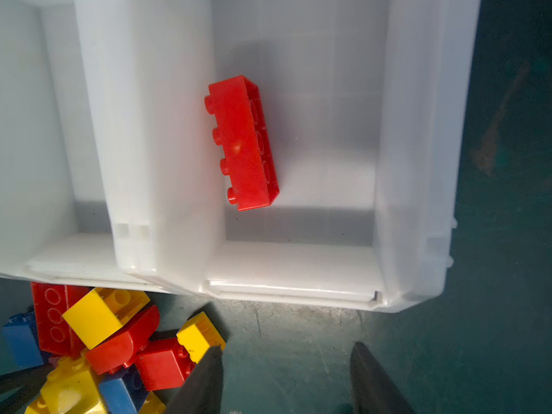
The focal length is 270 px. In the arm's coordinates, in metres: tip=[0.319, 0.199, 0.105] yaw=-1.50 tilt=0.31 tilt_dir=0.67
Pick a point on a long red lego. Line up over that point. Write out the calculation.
Long red lego: at (115, 353)
Going straight down, the gripper lands at: (293, 292)
Offset right in the image ≈ -0.131 m
Offset up in the image ≈ -0.066 m
Image right, in the arm's axes = (cos(yaw), sin(yaw)) = (cos(-1.50), sin(-1.50)) = (0.071, -0.997)
Image up, in the arm's axes = (-sin(yaw), cos(yaw)) = (0.997, 0.071)
Move = offset right × image right + offset up × image up = -0.131 × (0.071, -0.997) + (-0.066) × (0.997, 0.071) = (-0.075, 0.126) m
New position = tip + move = (0.319, 0.199) + (-0.075, 0.126) = (0.244, 0.325) m
Distance to move = √((-0.075)² + 0.126²) = 0.147 m
Lined up before the move (within 0.02 m)? 0.147 ≥ 0.02, so no
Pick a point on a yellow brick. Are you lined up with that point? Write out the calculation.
Yellow brick: at (199, 335)
Going straight down, the gripper lands at: (293, 292)
Offset right in the image ≈ -0.073 m
Offset up in the image ≈ -0.056 m
Image right, in the arm's axes = (cos(yaw), sin(yaw)) = (cos(-1.50), sin(-1.50)) = (0.071, -0.997)
Image up, in the arm's axes = (-sin(yaw), cos(yaw)) = (0.997, 0.071)
Move = offset right × image right + offset up × image up = -0.073 × (0.071, -0.997) + (-0.056) × (0.997, 0.071) = (-0.061, 0.069) m
New position = tip + move = (0.319, 0.199) + (-0.061, 0.069) = (0.258, 0.268) m
Distance to move = √((-0.061)² + 0.069²) = 0.092 m
Lined up (within 0.02 m)? 0.092 ≥ 0.02, so no
